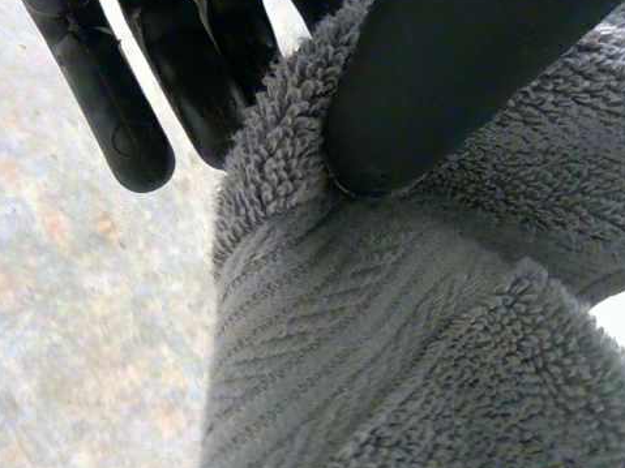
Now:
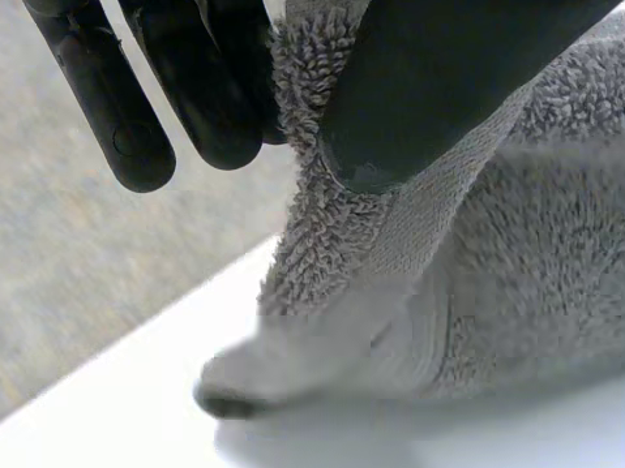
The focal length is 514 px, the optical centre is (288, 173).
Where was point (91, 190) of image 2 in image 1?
[178, 400]
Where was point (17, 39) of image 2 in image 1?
[124, 274]
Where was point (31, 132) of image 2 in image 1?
[131, 351]
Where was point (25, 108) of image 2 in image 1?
[127, 331]
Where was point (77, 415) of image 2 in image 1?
out of view
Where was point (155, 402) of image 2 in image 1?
out of view
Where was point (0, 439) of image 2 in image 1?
out of view
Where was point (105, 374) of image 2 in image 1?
out of view
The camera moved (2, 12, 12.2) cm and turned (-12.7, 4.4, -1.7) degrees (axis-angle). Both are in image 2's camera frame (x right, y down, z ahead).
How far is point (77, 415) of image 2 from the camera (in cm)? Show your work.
Same point in image 1: out of view, so can't triangulate
Depth by eye ~ 48.7 cm
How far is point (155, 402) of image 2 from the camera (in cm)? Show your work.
Same point in image 1: out of view, so can't triangulate
Depth by eye ~ 43.7 cm
